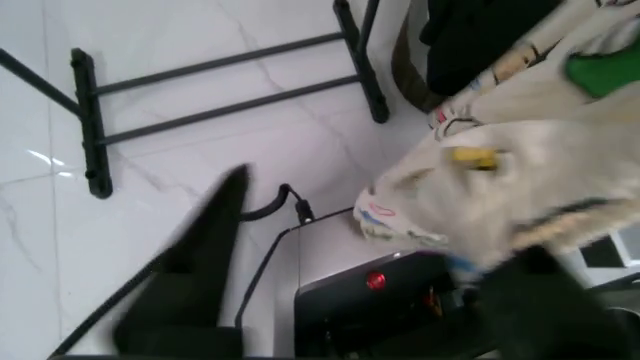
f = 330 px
<question>Work out how far the spot at pixel <265, 287> is from the camera's viewpoint. Measure in centimetres. Tell me briefly.</question>
<answer>Depth: 49.3 cm.</answer>
<question>What's the camera's distance to the spot at pixel <315, 192> (centimetres)? Tell me briefly.</question>
<answer>Maybe 79.4 cm.</answer>
<question>The spot at pixel <352, 222> — depth (centimetres)? Tell me briefly.</question>
<answer>Close to 52.4 cm.</answer>
<question>At what distance from the camera does the spot at pixel <129, 23> appear (centimetres)? Tell me briefly.</question>
<answer>Close to 89.4 cm.</answer>
<question>I'd like the distance from the camera to the spot at pixel <311, 178>. Measure in centimetres. Tell me briefly.</question>
<answer>It's about 80.4 cm away.</answer>
<question>Which of these is closer to the viewer: the spot at pixel <260, 321> or the spot at pixel <319, 165>? Tell me briefly.</question>
<answer>The spot at pixel <260, 321> is closer to the camera.</answer>
